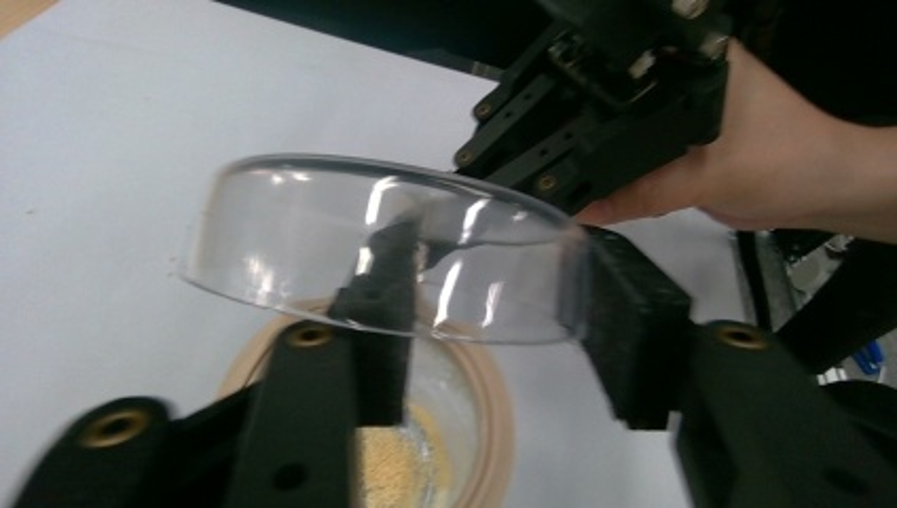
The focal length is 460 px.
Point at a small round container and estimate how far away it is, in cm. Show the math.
Position in the image: (424, 248)
Opposite edges: (378, 331), (401, 166)
Span in the image = √((401 - 378)² + (331 - 166)²) = 167 px
Physical span ≈ 3.0 cm
Depth = focal length · physical span / span in the image = 460 · 3.0 / 167 = 8.3 cm
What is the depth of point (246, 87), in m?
0.312
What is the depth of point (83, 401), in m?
0.192
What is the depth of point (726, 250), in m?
0.310
